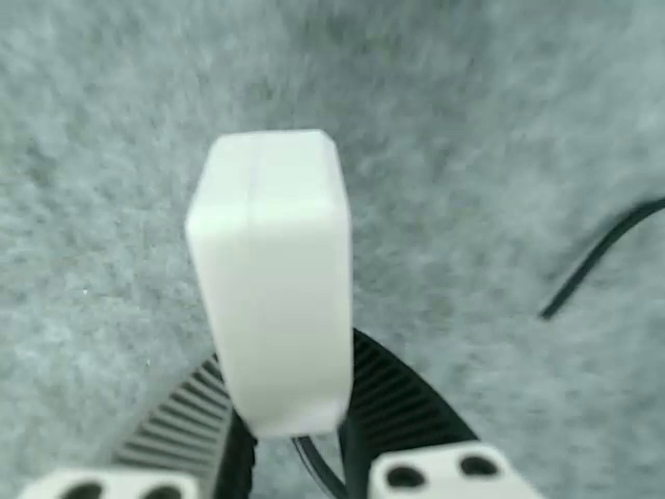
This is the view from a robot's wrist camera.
Q1. How far is the point at (155,215) from me, looking through this camera?
A1. 14.4 cm.

Q2. Is distance camera to the point at (205,461) smaller than 17 cm? Answer yes or no.
A2. Yes.

Q3. If I'm looking through this camera, how far away is the point at (400,405)?
A3. 9.2 cm.

Q4. The point at (401,99) is it farther from camera than the point at (256,269)? Answer yes or no.
A4. Yes.

